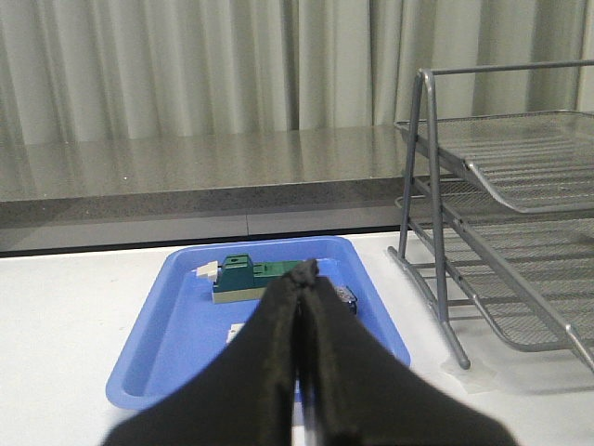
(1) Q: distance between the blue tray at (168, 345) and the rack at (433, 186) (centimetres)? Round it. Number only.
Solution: 32
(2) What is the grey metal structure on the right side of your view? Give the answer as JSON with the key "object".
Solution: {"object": "rack with mesh shelves"}
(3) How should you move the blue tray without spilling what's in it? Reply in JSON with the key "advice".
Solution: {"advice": "Keep it level, grip it firmly by the rim and move it slowly so the items inside don't slide out."}
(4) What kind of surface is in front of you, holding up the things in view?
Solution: A white tabletop
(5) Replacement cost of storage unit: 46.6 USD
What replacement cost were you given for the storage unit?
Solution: 46.6 USD
